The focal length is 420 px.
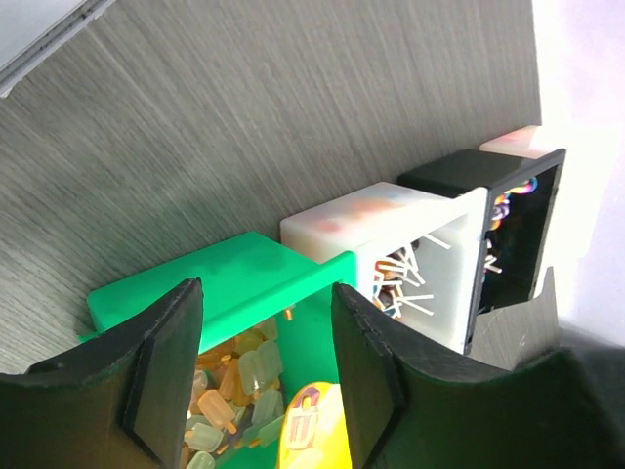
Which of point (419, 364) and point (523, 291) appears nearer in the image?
point (419, 364)

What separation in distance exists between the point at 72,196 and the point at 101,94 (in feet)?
0.154

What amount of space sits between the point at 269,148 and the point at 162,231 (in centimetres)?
7.8

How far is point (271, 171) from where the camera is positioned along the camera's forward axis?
252 mm

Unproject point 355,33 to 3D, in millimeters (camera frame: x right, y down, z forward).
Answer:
(26, -124, 265)

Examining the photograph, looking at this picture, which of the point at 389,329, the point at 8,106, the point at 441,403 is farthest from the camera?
the point at 8,106

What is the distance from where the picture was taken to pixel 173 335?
10.2 centimetres

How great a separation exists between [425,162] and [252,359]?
0.213 metres

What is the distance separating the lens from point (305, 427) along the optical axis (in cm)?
21.1

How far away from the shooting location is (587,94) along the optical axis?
0.474 m

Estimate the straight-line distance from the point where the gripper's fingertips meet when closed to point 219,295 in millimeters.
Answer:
42

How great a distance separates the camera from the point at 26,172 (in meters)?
0.164

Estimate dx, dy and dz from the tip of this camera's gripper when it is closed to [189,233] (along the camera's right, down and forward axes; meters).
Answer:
(-0.051, -0.020, 0.078)

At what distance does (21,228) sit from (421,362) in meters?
0.172

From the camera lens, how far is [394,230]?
21.8cm

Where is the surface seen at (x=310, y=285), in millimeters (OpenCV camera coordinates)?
(-2, 23, 187)

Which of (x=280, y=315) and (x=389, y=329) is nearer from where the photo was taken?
(x=389, y=329)

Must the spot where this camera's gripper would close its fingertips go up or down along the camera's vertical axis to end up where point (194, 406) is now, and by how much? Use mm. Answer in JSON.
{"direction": "down", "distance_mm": 82}

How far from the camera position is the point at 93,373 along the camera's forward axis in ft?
0.211

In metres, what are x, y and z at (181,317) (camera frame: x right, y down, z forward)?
(-0.036, 0.022, 0.112)

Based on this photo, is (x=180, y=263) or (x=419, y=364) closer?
(x=419, y=364)

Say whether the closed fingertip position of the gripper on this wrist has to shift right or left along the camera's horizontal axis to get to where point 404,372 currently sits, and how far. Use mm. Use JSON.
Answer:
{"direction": "right", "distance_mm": 32}

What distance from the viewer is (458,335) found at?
320mm

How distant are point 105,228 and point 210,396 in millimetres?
120

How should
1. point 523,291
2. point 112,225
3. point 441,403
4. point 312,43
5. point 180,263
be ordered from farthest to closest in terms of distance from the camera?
point 523,291 > point 312,43 > point 180,263 > point 112,225 > point 441,403

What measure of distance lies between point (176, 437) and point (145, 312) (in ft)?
0.110

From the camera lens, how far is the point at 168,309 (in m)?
0.107
